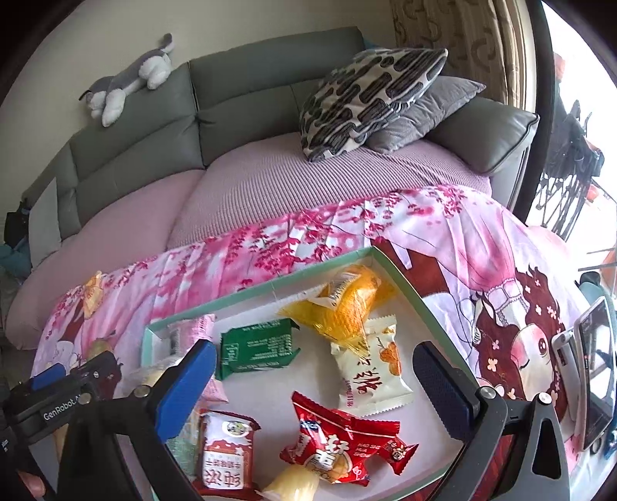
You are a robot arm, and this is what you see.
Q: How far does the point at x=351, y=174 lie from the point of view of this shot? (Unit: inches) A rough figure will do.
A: Maybe 17 in.
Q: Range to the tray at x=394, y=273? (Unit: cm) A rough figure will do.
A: The tray at x=394, y=273 sits about 24 cm away.
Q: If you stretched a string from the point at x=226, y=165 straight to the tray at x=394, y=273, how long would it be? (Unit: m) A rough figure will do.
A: ~0.61 m
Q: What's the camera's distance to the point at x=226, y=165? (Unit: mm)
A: It's about 629 mm away.
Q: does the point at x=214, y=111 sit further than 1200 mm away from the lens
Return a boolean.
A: false
